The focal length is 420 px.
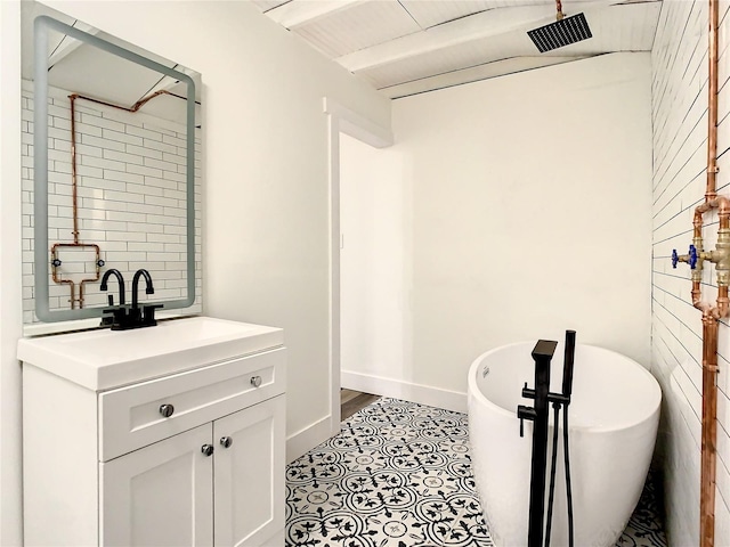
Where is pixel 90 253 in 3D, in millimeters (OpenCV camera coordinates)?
(-1016, -74, 1548)

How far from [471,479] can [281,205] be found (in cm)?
182

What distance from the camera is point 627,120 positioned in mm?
2596

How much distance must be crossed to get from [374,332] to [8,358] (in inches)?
103

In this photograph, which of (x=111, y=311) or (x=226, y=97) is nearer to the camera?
(x=111, y=311)

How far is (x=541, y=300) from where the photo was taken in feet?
9.55

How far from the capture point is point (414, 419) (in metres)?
3.05

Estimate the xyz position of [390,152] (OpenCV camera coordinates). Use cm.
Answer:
(21, -101, 348)

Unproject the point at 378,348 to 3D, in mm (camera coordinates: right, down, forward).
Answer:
(114, 651, 3641)

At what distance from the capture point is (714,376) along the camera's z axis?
3.67ft

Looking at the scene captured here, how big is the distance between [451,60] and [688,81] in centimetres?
173

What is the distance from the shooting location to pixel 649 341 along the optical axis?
2.57m

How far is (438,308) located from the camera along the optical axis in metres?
3.30

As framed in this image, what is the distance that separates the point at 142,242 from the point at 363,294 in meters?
2.23

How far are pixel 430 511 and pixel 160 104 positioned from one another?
7.21 feet

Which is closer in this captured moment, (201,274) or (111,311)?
(111,311)

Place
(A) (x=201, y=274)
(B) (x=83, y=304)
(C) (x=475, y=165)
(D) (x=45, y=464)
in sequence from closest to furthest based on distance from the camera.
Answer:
(D) (x=45, y=464)
(B) (x=83, y=304)
(A) (x=201, y=274)
(C) (x=475, y=165)

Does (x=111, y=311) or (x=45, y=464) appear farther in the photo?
(x=111, y=311)

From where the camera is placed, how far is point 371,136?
319cm

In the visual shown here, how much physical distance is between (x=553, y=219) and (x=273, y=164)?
189cm

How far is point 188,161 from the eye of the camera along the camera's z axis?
1.88 metres

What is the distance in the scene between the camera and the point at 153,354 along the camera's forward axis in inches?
47.5

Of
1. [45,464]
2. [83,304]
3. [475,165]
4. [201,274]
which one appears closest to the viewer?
[45,464]
